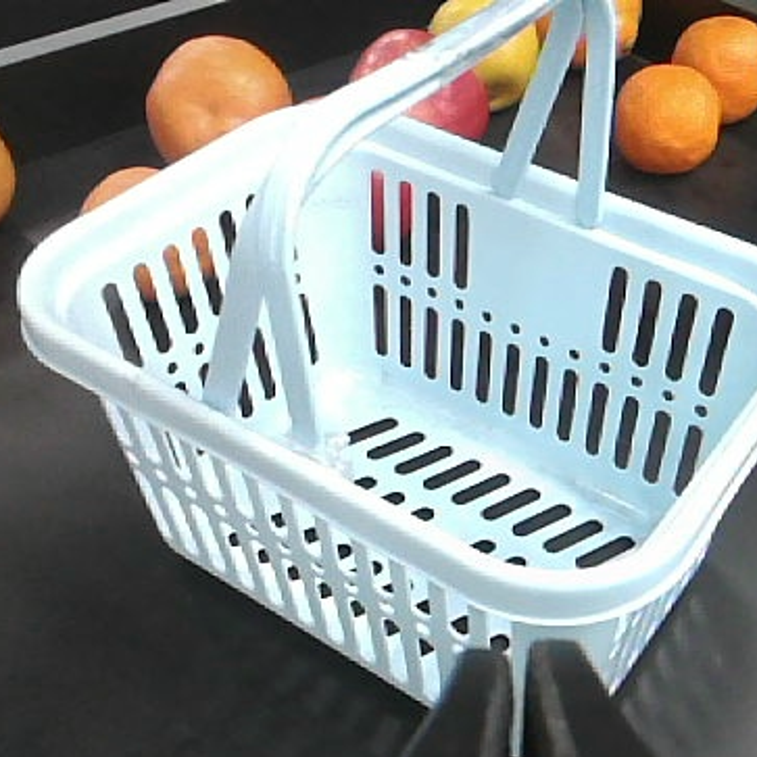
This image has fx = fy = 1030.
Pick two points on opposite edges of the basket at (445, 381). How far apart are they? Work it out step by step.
True size: about 25.3 cm
Endpoints: (191, 560), (676, 219)
Size in pixels = sqrt((676 - 191)^2 + (560 - 219)^2) = 593 px
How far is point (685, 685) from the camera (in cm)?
44.4
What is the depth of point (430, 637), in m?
0.368
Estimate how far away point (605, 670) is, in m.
0.369
